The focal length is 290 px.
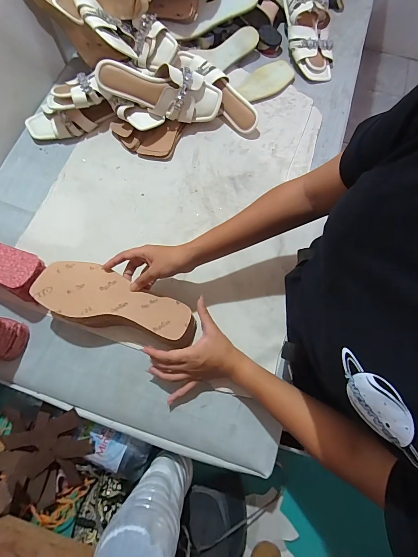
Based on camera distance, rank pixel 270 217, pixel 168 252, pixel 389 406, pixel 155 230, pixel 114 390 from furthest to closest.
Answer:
pixel 155 230
pixel 114 390
pixel 168 252
pixel 270 217
pixel 389 406

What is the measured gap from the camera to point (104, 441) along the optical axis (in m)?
0.561

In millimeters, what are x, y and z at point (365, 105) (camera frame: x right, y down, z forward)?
(882, -977, 1469)

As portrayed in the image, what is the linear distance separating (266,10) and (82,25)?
43.1 centimetres

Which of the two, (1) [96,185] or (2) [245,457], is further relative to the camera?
(1) [96,185]

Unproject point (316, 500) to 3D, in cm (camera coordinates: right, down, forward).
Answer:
(20.0, 39.8, 58.5)

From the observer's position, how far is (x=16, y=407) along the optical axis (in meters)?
0.570

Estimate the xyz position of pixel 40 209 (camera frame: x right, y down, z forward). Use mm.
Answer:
(-336, -144, 600)

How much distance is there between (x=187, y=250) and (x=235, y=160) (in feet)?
0.913

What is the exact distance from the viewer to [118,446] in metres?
0.560

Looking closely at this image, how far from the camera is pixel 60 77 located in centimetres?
68.0

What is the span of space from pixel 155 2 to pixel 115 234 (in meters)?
0.505

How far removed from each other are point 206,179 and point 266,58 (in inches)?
14.48

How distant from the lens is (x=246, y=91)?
0.612 meters

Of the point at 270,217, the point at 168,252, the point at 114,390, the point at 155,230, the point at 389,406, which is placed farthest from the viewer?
the point at 155,230

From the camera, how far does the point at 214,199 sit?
1.905 feet

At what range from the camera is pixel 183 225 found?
1.884 feet

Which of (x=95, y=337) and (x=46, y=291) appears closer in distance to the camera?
(x=46, y=291)

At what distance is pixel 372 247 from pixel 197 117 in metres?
0.521

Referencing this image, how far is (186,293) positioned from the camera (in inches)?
20.90

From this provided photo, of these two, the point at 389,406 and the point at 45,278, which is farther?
the point at 45,278

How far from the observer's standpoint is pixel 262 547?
57.0 cm

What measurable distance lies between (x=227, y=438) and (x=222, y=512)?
0.580 feet
